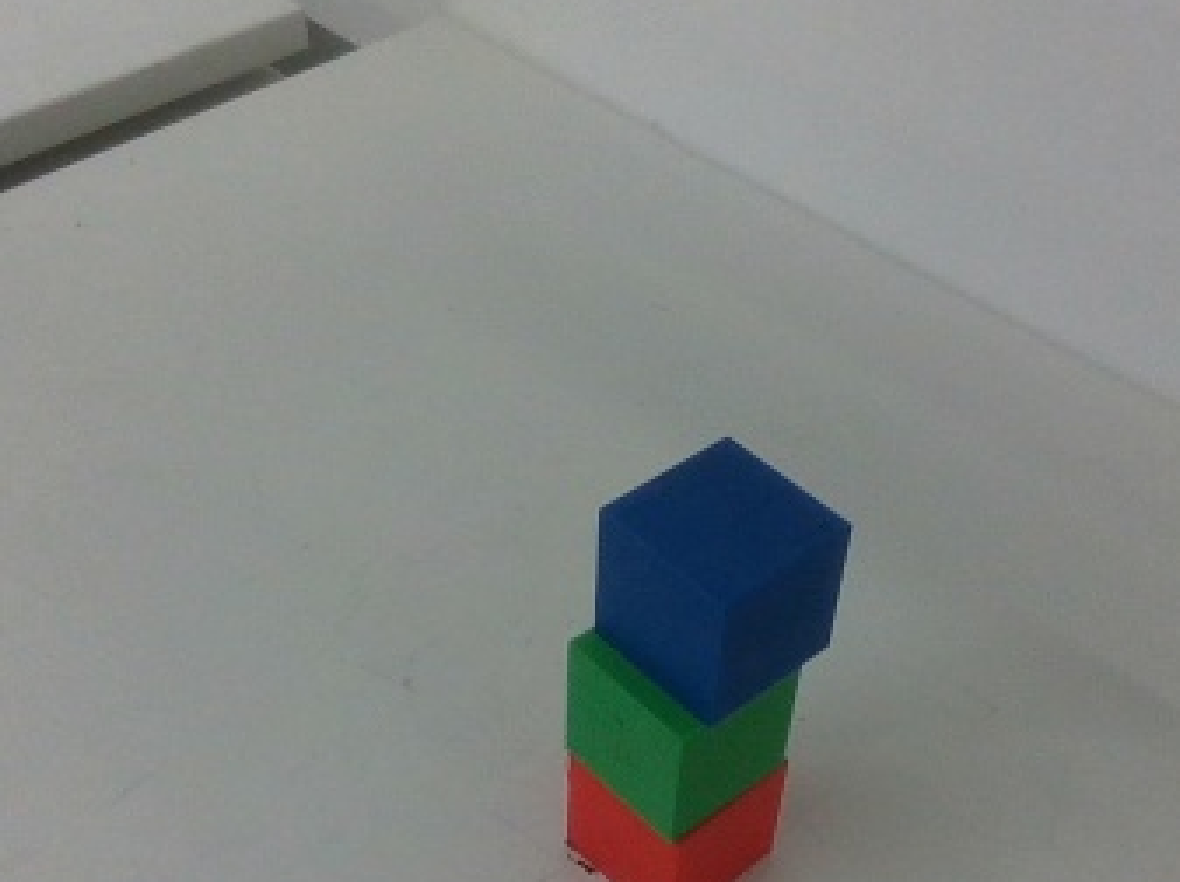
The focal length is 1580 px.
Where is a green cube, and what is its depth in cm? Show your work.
Pixel: (674, 761)
Edges: (569, 723), (775, 766)
Apparent size = √((775 − 569)² + (766 − 723)²) = 210 px
True size ≈ 6.5 cm
Depth = focal length × true size / apparent size = 1580 × 6.5 / 210 = 48.9 cm
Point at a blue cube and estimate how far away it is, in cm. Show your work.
Pixel: (723, 540)
Edges: (630, 495), (810, 656)
Apparent size = √((810 − 630)² + (656 − 495)²) = 241 px
True size ≈ 6.9 cm
Depth = focal length × true size / apparent size = 1580 × 6.9 / 241 = 45.2 cm
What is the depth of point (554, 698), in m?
0.578
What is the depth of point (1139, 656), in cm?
60.9
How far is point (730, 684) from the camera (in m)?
0.431
